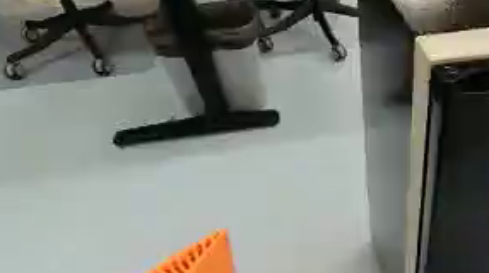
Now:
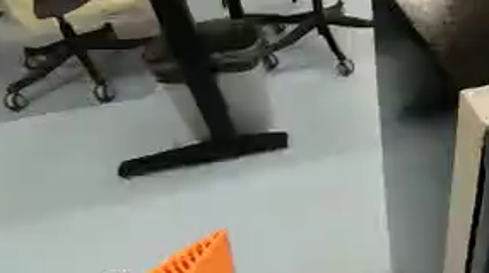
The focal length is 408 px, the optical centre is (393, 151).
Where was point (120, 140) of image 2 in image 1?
[116, 111]
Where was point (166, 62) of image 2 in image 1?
[166, 34]
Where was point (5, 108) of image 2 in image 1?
[5, 77]
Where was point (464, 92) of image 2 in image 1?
[417, 39]
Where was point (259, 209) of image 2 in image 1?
[248, 179]
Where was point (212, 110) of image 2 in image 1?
[208, 84]
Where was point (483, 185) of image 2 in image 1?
[432, 117]
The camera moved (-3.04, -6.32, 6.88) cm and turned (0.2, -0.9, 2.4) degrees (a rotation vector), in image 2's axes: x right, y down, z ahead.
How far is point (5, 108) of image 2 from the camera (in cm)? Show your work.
Match in image 1: (5, 77)
Lens distortion: too large to triangulate
Depth by eye ~ 171.7 cm
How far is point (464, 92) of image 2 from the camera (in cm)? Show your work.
Match in image 1: (417, 39)
Lens distortion: small
With the camera's turn undone = (417, 39) rotated by (-0.2, 0.9, -2.4) degrees = (419, 39)
Disparity in y = 39 - 92 = -53 px
Pixels from centre = 39 - 151 = -112 px
Depth = (focal length * move down - pixels from centre * move ahead) / disparity = (408 * (-6.32) - (-112) * 6.88) / (-53) = (-2578.56 - (-770.56)) / (-53) = -1808 / (-53) = 34.1 cm
